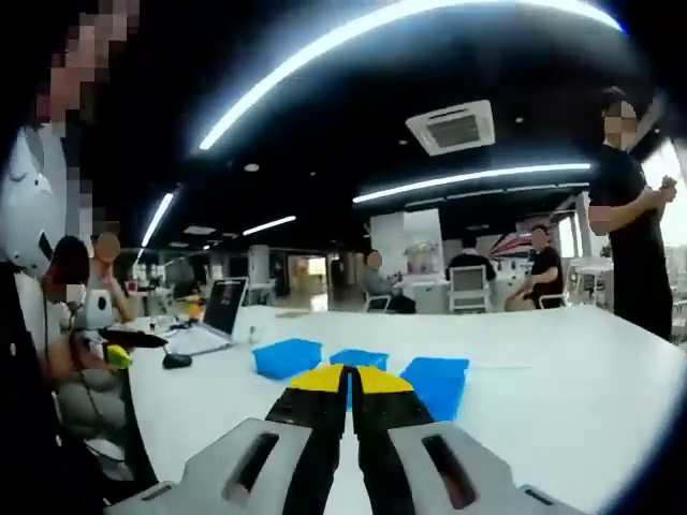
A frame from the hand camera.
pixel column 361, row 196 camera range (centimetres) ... 437
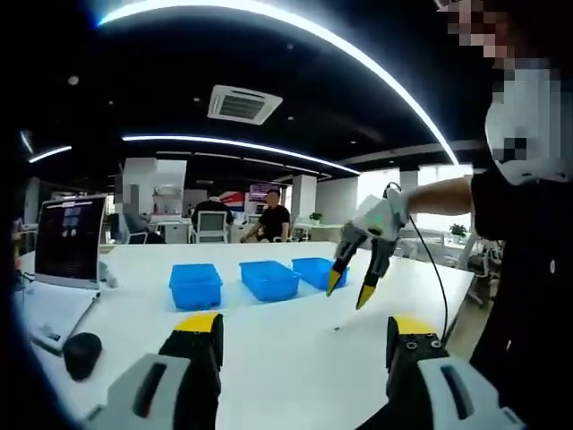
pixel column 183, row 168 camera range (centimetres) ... 343
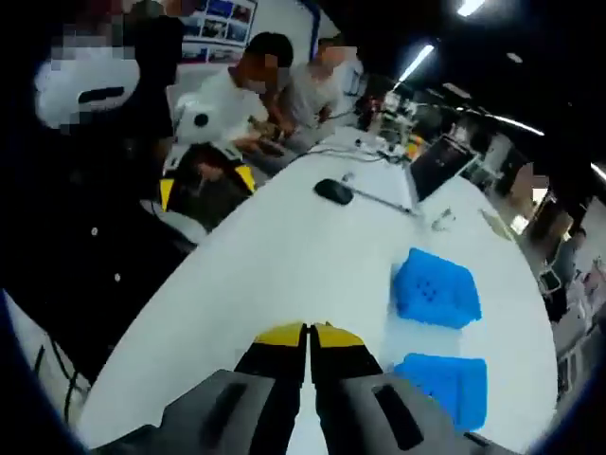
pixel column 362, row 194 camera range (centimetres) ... 54
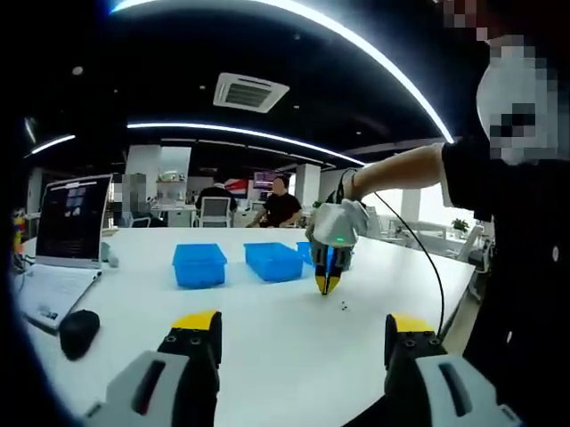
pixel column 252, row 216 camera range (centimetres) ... 329
